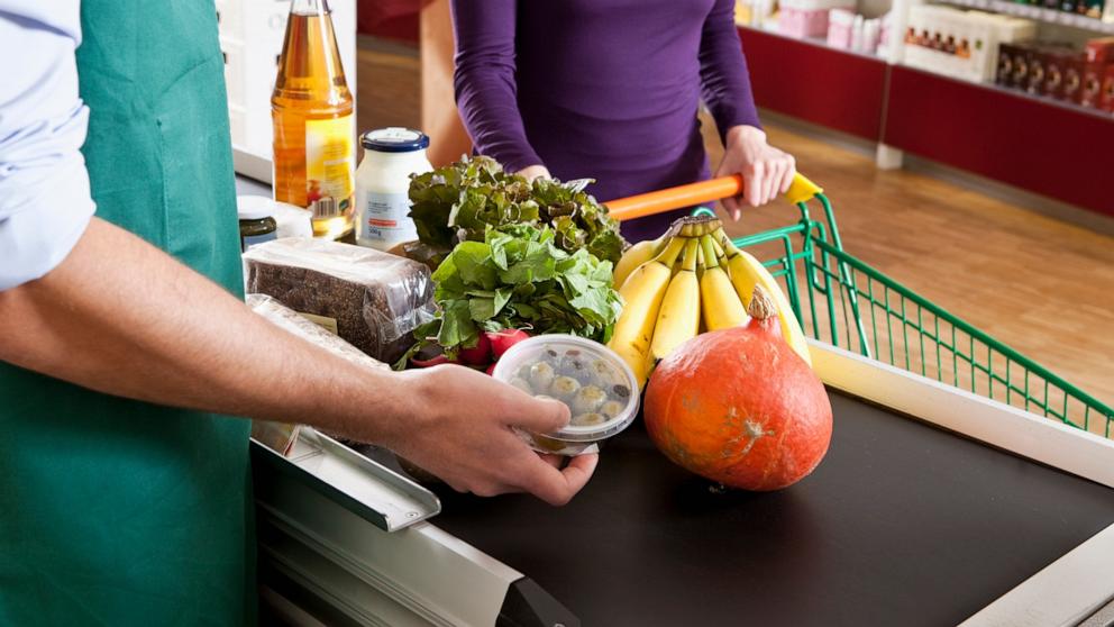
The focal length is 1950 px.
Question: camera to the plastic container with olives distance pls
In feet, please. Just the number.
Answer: 5

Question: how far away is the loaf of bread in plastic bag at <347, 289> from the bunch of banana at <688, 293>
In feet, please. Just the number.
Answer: 1

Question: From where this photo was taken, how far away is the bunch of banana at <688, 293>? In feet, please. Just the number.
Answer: 6

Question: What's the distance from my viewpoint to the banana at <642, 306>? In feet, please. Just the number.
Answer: 6

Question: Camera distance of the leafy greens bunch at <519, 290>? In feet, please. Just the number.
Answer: 6

